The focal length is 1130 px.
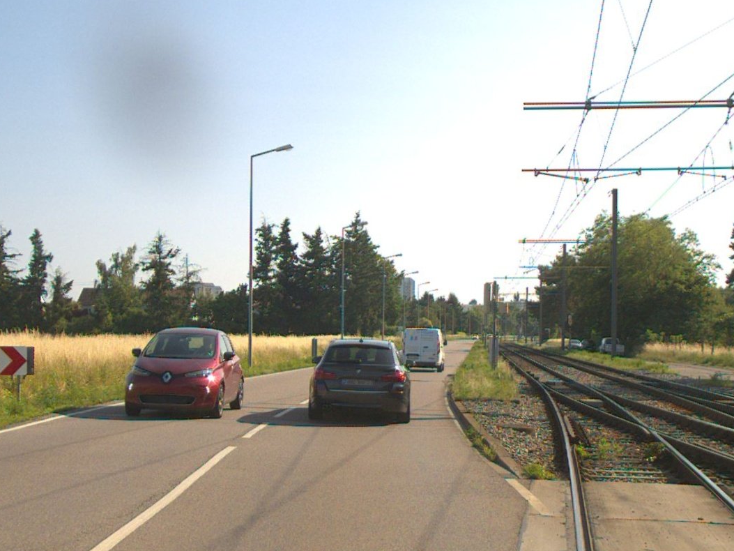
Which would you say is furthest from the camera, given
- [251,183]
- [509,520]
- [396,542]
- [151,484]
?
[251,183]

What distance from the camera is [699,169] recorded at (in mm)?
29520

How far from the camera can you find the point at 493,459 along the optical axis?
14452mm

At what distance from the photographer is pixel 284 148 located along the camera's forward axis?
45.3 m

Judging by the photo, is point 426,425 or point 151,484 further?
point 426,425

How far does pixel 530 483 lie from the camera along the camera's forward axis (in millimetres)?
11811

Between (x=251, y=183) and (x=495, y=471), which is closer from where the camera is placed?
(x=495, y=471)

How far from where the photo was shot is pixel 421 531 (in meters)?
8.69

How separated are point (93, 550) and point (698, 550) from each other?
14.1ft

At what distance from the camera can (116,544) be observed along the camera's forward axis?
7.80 m

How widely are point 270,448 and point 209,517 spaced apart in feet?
19.1

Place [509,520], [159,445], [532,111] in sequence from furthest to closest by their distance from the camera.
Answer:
[532,111], [159,445], [509,520]

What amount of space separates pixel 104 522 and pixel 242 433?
8380mm

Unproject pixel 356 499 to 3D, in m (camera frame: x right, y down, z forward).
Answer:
(-0.10, 1.96, 10.32)

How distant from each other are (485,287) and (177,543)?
3676 cm

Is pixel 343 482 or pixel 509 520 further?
pixel 343 482

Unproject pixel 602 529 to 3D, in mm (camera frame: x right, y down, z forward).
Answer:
(1903, 1951, 9033)

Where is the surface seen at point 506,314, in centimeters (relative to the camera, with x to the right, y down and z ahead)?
(548, 144, 4415)

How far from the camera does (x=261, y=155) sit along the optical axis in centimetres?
4561

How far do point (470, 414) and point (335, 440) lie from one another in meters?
5.70

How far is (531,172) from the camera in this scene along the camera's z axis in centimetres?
3000

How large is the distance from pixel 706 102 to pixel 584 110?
3.14m

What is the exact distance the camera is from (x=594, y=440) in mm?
19029
